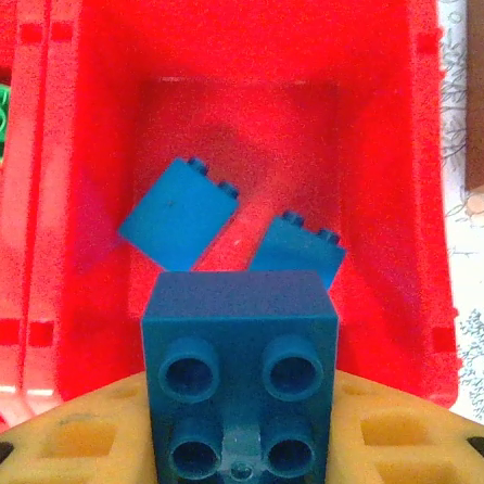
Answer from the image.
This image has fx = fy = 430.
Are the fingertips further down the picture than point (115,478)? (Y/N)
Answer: N
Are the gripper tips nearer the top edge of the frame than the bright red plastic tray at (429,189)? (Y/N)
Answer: N
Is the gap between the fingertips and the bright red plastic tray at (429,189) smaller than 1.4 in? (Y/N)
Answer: N
